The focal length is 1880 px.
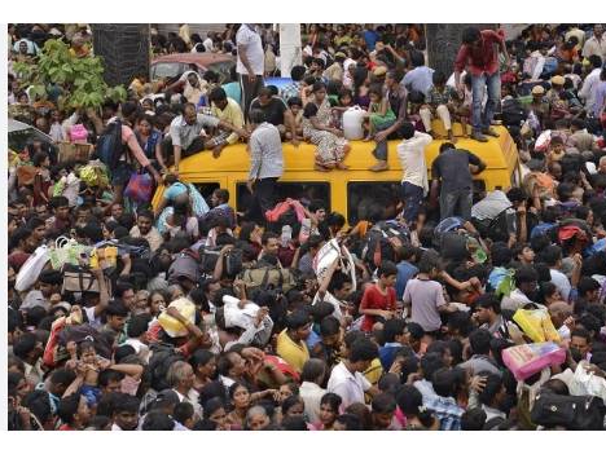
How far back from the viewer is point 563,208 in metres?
15.0

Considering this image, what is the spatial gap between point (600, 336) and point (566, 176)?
13.8 ft

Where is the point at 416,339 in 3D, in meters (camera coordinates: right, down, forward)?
(0.72, 0.72, 12.03)

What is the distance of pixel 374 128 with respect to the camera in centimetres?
1514

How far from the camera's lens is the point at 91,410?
35.5 feet

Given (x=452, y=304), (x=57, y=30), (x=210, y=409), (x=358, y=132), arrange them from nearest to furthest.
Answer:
(x=210, y=409)
(x=452, y=304)
(x=358, y=132)
(x=57, y=30)

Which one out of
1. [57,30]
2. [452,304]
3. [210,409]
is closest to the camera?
[210,409]

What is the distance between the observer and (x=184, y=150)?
15.2 metres

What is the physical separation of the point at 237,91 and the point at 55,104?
1871 millimetres

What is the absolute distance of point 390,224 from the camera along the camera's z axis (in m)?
14.2

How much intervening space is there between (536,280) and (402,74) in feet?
17.4

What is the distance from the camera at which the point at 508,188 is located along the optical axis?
14.9 metres

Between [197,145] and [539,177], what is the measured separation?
284 cm

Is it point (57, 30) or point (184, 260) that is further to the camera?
point (57, 30)

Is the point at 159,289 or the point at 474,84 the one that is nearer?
the point at 159,289

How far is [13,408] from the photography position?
10.9 meters

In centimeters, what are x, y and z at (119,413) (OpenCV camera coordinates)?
(-103, 105, 1057)

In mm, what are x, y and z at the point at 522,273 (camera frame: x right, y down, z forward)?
(1496, 318, 12821)

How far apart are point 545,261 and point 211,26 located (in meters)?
13.2

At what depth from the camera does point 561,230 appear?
46.3ft

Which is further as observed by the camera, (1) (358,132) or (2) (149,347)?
(1) (358,132)

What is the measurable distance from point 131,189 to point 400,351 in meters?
4.38

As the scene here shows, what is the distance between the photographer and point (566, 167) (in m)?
16.3
